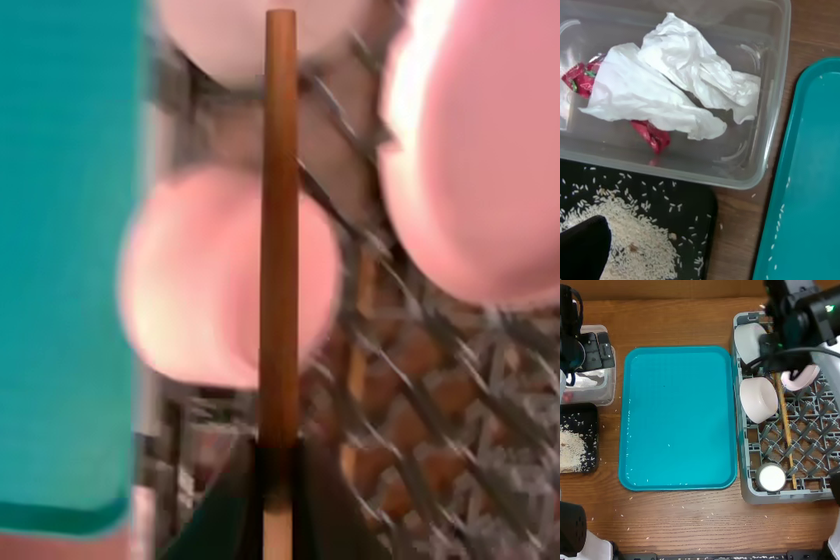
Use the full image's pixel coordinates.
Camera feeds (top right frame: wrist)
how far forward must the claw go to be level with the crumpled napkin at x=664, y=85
That'd be 9.1 in.
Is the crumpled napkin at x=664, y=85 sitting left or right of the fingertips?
Should be left.
